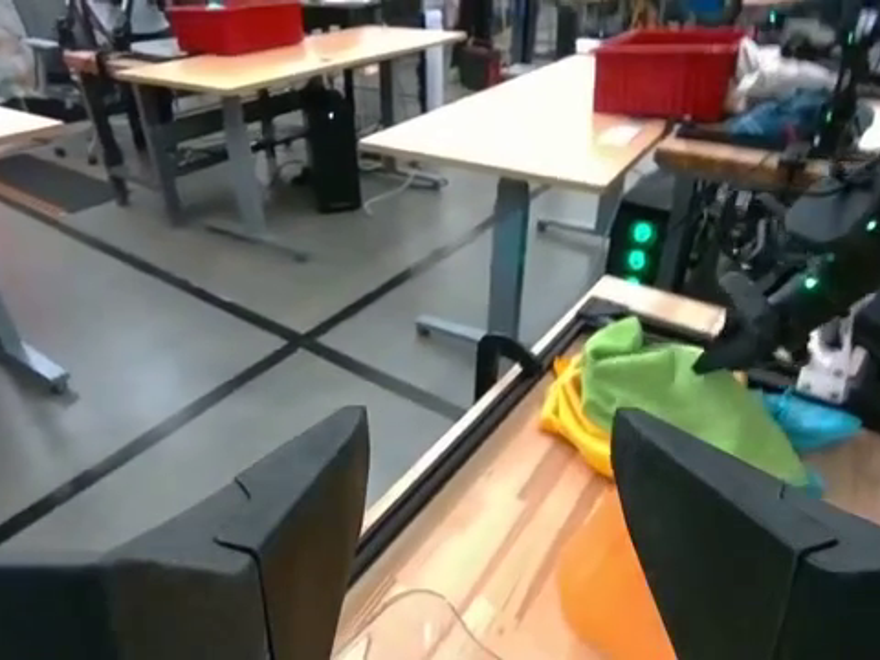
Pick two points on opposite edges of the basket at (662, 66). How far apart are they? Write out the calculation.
Real size ≈ 41.7 cm
Edge pixels: (596, 75), (732, 75)
Size in the image = 732 - 596 = 136 px
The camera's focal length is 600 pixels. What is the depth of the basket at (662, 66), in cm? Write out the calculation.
Distance from the camera = focal length × real size / size in the image = 600 × 41.7 / 136 = 184.0 cm
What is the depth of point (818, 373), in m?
0.750
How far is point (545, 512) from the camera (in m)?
0.598
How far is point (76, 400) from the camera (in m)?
2.072
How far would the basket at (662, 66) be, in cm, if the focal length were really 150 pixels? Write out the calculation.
Distance from the camera = focal length × real size / size in the image = 150 × 41.7 / 136 = 46.0 cm
